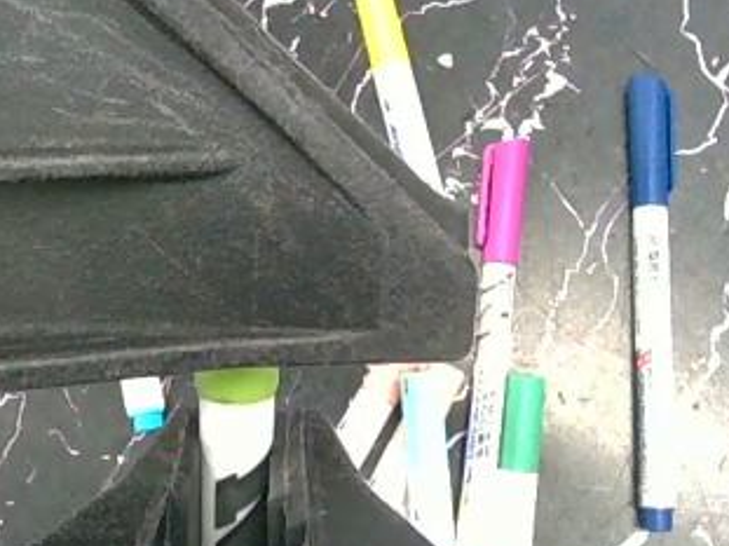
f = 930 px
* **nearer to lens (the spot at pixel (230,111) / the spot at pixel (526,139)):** spot at pixel (230,111)
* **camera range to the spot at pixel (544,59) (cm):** 31
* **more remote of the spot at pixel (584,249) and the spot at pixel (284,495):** spot at pixel (584,249)
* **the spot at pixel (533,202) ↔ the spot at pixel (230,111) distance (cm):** 22
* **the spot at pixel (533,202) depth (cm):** 31
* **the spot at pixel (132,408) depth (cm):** 30
